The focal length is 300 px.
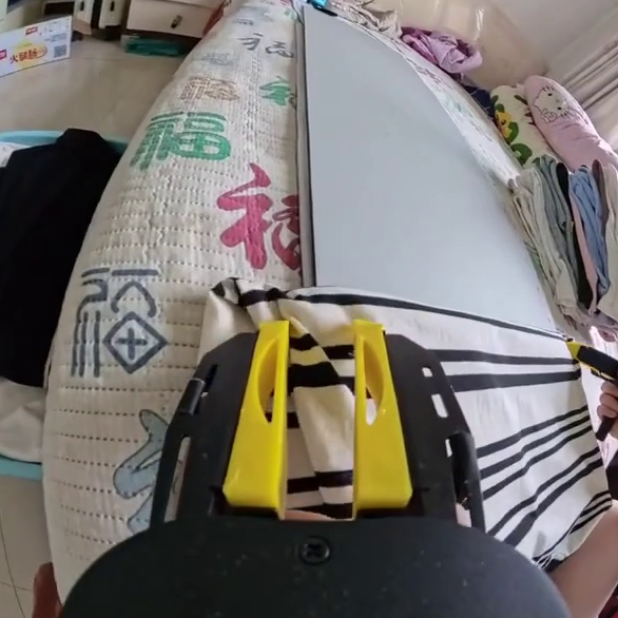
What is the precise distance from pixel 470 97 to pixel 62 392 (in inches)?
99.94

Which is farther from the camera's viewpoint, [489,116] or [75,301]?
[489,116]

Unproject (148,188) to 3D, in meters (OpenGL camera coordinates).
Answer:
(-0.162, 0.121, -0.260)

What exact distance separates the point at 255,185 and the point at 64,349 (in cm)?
25.4

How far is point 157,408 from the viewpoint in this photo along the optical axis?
182mm

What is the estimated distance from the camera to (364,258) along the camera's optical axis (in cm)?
31.4

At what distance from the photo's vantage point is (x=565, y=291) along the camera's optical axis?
639mm

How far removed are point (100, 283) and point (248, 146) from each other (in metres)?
0.24

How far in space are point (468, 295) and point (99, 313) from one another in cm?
44.1

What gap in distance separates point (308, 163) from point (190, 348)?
0.27m

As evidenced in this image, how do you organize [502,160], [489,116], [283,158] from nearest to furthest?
[283,158], [502,160], [489,116]

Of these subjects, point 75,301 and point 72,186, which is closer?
point 75,301

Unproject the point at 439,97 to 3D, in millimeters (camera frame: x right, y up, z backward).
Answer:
(570, 950, -1052)

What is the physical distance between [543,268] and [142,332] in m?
0.95

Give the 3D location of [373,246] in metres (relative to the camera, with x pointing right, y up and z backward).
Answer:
(0.074, 0.072, -0.331)

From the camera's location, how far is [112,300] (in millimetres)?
207

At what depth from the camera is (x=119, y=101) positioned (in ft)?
3.39

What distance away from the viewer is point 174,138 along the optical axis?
30.4 centimetres

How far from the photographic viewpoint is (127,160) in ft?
0.94

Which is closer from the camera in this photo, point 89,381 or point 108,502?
point 108,502

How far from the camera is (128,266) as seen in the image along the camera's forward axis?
0.726 ft

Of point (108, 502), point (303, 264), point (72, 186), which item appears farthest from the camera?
point (72, 186)

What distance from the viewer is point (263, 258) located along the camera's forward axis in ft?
0.91
